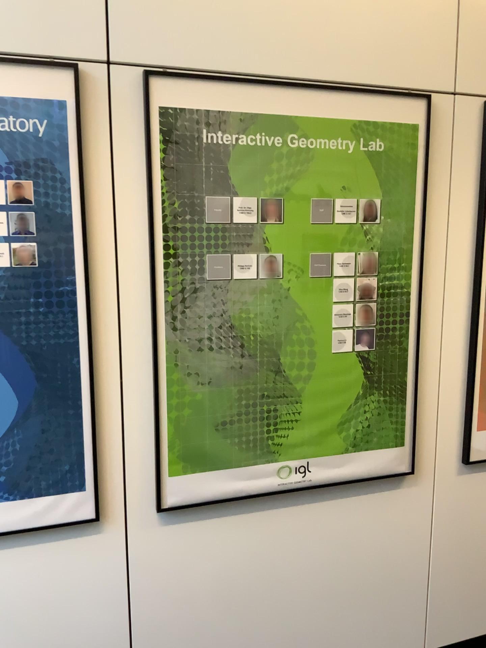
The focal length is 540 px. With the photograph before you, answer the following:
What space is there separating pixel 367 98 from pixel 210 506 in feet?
4.57

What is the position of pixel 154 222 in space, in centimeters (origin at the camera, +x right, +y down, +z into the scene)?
(-25, -27, 155)

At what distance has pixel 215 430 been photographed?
1700 millimetres

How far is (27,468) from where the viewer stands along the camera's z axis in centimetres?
154

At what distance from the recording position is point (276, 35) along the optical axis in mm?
1600

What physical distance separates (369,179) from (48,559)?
1.54 m

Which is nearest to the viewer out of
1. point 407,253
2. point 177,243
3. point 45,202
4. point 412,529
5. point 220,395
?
point 45,202

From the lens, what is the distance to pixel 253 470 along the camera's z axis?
1.75 m

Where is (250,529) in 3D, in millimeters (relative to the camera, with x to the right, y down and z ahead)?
(29, 712, 1812)

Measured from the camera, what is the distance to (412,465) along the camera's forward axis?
6.42 feet

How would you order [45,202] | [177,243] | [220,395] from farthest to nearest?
[220,395]
[177,243]
[45,202]

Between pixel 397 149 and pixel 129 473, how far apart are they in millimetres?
1335

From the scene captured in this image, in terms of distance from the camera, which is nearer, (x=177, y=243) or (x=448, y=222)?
(x=177, y=243)

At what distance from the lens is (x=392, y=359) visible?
73.5 inches

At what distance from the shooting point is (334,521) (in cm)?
191

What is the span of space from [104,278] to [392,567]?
1490mm

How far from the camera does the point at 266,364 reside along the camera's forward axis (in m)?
1.72

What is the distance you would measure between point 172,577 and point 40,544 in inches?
17.1

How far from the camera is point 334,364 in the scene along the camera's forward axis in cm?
179

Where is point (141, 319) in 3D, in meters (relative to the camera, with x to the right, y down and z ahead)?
(-0.30, 0.01, 1.60)

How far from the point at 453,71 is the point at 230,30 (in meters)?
0.77

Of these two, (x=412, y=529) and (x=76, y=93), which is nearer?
(x=76, y=93)

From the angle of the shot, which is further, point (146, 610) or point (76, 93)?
point (146, 610)
